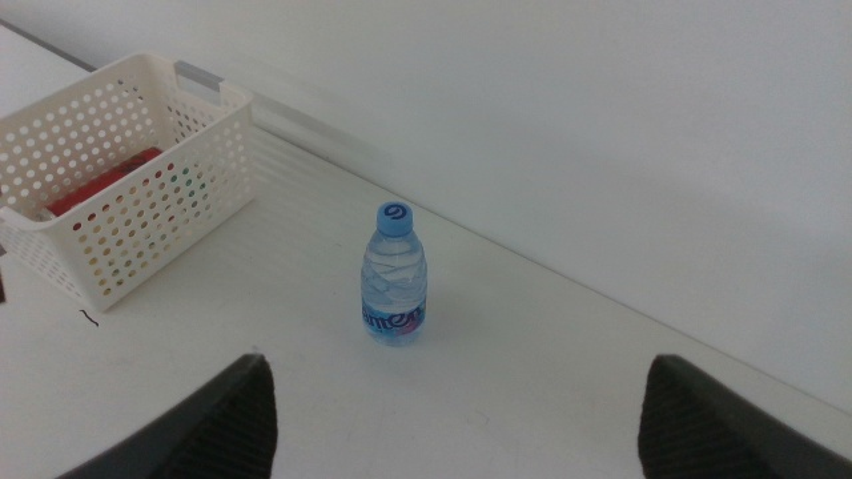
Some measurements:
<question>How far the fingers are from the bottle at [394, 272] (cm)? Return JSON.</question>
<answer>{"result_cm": 42.5}</answer>
